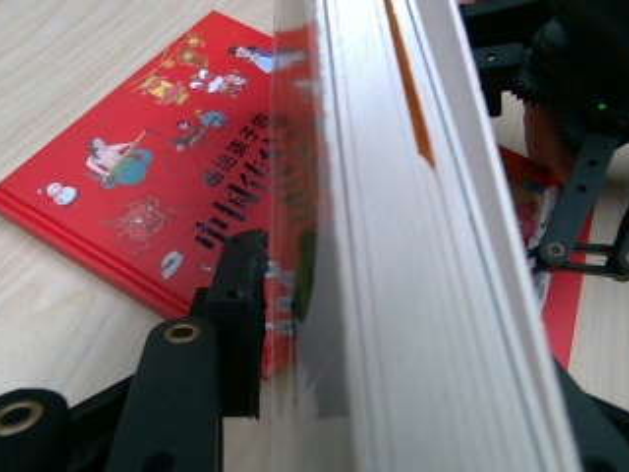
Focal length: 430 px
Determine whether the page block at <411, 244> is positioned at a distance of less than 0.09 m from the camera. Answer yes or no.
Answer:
yes
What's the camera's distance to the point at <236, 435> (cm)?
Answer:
15.2 cm
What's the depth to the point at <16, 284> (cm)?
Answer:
16.3 cm
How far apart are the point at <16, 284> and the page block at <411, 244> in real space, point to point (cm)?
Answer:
17.3 cm
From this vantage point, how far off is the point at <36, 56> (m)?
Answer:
0.229 m
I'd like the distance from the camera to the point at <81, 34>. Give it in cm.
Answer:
24.4 cm
